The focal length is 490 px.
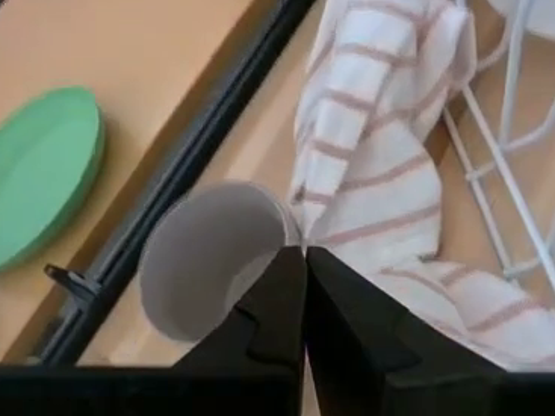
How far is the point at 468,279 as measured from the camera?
29.4 cm

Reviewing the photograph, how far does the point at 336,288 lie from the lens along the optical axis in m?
0.085

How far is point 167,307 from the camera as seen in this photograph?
0.295 m

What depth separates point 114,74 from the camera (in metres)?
0.623

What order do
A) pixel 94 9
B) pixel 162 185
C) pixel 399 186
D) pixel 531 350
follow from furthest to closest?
1. pixel 94 9
2. pixel 162 185
3. pixel 399 186
4. pixel 531 350

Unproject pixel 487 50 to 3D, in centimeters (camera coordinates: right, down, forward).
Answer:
(16.1, -12.1, 38.2)

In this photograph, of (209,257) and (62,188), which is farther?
(62,188)

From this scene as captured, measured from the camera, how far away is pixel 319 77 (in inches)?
13.79

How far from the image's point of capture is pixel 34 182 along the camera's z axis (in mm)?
565

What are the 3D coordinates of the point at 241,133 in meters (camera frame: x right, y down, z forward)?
(-0.035, -0.070, 0.458)

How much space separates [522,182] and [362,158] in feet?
0.351

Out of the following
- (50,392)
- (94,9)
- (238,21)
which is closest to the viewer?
(50,392)

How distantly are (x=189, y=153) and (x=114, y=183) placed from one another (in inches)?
4.26

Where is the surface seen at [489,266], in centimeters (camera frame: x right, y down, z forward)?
(12.7, 3.5, 30.5)

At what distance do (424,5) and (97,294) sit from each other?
0.332 metres

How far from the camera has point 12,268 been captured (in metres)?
0.513

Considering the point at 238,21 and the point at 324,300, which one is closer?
the point at 324,300

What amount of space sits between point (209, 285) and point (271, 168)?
0.140 meters

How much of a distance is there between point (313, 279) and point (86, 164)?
1.493ft

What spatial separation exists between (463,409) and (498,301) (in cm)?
26.0

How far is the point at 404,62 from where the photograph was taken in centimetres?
30.9

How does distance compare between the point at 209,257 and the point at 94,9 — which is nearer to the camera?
the point at 209,257

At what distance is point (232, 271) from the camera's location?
12.83 inches
